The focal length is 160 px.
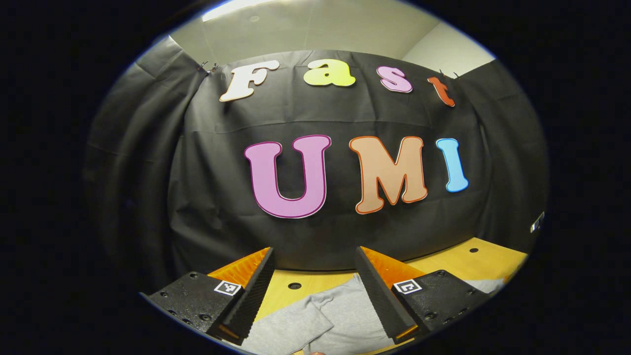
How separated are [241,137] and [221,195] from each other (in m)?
0.271

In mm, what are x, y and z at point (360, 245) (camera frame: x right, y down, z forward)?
(166, 276, 523)

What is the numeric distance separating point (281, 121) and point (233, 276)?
58.2 centimetres

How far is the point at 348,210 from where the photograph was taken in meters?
0.518

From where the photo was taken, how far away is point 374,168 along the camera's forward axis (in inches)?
20.36

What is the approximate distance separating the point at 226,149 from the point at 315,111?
38.9 cm

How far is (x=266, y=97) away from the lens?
0.557m

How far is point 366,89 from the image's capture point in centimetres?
55.2

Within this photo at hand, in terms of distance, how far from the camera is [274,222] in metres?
0.532

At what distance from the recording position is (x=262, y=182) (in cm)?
53.5

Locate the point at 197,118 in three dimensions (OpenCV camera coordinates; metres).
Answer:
(-0.546, -0.321, 0.522)

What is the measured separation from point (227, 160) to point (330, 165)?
39.5 centimetres

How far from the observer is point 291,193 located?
527 millimetres

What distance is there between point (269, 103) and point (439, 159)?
30.02 inches

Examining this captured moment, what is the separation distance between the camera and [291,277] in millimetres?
541

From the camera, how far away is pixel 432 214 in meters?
0.493

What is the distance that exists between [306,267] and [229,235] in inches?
13.59

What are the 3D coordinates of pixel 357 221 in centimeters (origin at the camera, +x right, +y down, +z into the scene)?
(14.6, 16.6, 51.9)
